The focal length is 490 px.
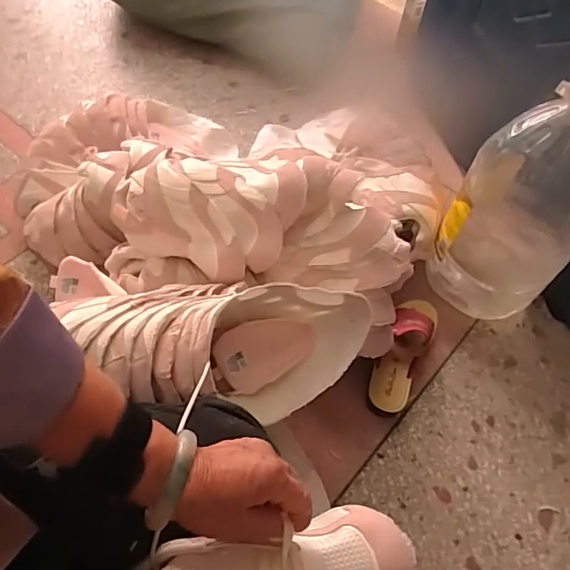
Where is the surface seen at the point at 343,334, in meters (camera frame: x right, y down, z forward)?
(0.072, 0.063, 0.611)

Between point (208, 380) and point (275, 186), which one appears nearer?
point (208, 380)

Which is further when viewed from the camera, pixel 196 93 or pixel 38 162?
pixel 196 93

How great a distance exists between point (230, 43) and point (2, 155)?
60.8 cm

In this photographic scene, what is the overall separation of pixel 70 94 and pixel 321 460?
100.1 centimetres

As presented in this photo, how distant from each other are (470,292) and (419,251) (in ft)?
0.38

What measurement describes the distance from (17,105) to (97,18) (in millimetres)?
374

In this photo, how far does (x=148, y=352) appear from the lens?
21.67 inches

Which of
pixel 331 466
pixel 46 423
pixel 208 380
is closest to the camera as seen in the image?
pixel 46 423

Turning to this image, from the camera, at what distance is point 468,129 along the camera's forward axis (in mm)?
1030

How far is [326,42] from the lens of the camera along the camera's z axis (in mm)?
1297

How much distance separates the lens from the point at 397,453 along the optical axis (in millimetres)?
772

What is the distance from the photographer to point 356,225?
0.69m

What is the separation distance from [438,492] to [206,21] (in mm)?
1159

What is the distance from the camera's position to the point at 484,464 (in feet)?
2.53

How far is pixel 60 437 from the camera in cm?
27.7

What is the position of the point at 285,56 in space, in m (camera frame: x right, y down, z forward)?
(-0.001, -0.574, 1.294)

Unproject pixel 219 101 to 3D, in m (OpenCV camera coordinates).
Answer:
(-0.156, -0.432, 1.201)

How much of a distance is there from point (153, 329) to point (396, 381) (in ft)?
1.39

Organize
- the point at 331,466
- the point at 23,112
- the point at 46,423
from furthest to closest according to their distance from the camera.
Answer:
the point at 23,112 > the point at 331,466 > the point at 46,423

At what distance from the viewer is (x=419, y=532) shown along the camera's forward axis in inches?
27.78

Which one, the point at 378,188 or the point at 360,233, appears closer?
the point at 360,233

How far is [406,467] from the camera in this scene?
2.492ft
